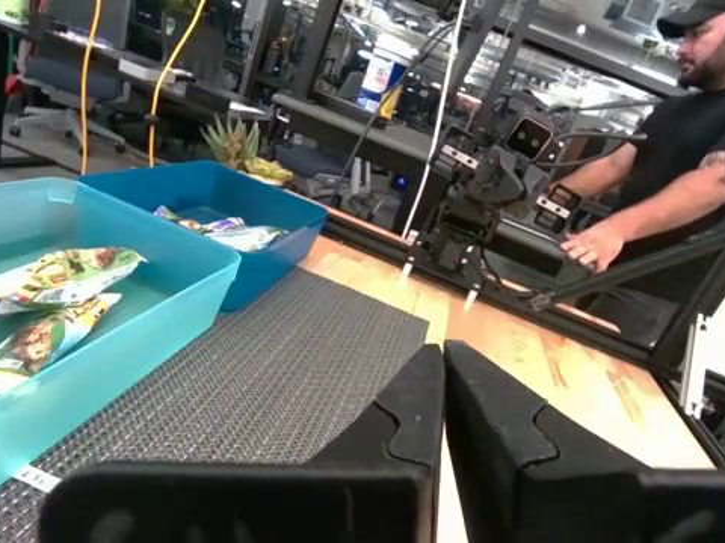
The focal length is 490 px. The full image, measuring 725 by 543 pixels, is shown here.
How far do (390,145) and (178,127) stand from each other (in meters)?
1.464

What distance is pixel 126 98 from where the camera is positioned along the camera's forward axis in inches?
98.01

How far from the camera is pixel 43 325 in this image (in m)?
0.329

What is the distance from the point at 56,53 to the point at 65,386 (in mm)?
2342

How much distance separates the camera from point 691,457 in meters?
0.522

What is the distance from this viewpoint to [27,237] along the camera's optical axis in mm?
428

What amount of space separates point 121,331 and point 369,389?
0.217 m

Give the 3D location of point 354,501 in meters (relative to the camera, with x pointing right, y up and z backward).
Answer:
(-0.001, -0.016, -0.035)

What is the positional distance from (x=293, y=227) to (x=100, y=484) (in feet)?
2.140

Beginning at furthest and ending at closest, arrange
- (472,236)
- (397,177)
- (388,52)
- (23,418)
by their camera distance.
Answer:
(388,52)
(397,177)
(472,236)
(23,418)

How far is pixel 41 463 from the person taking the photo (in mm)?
263

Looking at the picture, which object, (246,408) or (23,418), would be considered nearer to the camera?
(23,418)

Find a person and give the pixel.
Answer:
(681, 136)

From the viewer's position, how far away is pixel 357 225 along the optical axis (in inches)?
33.11

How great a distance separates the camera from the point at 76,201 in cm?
44.5

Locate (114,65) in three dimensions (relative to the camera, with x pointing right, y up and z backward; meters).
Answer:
(-1.006, 0.837, -2.022)

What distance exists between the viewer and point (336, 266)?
0.681 meters

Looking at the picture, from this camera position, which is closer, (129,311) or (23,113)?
(129,311)
